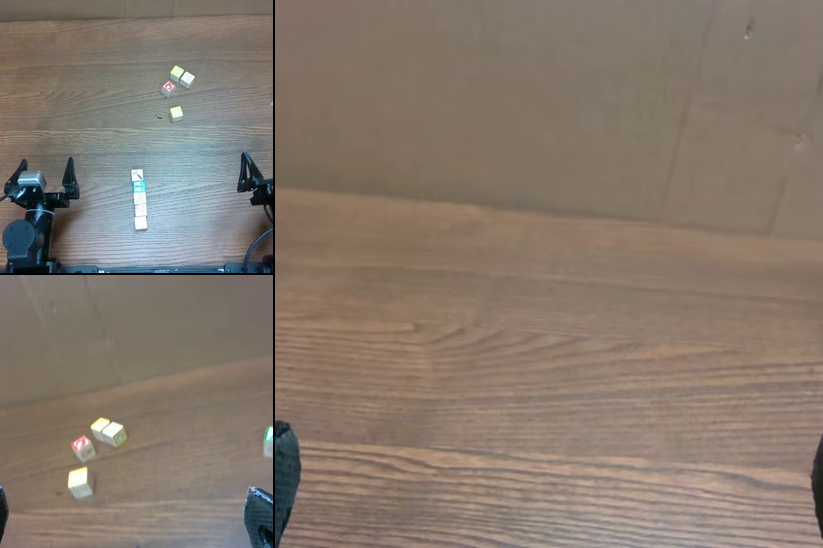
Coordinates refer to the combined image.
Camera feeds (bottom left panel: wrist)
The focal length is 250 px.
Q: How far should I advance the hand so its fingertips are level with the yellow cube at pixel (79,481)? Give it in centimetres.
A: About 22 cm, forward only.
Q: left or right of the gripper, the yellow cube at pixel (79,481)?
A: I'm going with left.
